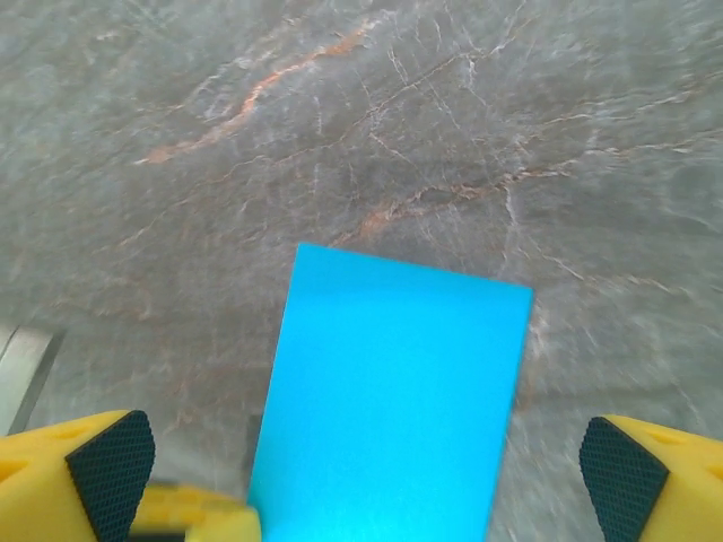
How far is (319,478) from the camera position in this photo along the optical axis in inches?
7.01

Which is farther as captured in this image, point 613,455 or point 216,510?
point 216,510

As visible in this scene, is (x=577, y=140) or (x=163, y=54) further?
(x=163, y=54)

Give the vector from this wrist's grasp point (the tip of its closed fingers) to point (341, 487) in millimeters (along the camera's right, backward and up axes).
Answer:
(-10, -82, -53)

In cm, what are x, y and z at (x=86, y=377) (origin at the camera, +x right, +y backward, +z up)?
(-18.1, -28.4, -7.2)

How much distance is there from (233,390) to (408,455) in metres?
0.104

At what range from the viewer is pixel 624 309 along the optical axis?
157 mm

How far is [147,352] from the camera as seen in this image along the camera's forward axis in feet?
0.858

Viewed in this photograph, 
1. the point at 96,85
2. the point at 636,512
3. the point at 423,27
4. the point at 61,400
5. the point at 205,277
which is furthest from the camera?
the point at 96,85

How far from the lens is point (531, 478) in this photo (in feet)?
0.534

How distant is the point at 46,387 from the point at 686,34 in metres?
0.402

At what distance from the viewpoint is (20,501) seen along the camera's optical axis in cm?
6.1

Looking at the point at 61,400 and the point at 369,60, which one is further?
the point at 61,400

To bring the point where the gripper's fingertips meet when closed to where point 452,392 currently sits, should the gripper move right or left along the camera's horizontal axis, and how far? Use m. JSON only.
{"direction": "right", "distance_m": 0.033}

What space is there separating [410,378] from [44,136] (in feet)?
1.175

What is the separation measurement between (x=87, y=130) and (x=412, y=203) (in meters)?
0.269

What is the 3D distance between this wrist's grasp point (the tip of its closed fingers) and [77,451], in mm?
53

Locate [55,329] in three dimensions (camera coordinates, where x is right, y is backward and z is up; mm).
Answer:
(-217, -306, -43)

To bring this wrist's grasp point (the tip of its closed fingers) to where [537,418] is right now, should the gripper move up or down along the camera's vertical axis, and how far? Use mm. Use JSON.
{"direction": "down", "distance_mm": 21}

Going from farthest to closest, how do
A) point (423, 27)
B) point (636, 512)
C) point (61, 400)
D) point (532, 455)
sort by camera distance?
1. point (61, 400)
2. point (423, 27)
3. point (532, 455)
4. point (636, 512)

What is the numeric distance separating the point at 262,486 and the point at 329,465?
3.1cm

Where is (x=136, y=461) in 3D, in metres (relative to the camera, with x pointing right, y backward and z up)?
(-0.046, -0.088, -0.039)

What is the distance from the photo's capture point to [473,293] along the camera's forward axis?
173 millimetres

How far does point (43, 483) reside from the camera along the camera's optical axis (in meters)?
0.065

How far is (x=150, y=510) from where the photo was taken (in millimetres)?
156

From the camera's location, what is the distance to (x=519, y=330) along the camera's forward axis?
0.169m
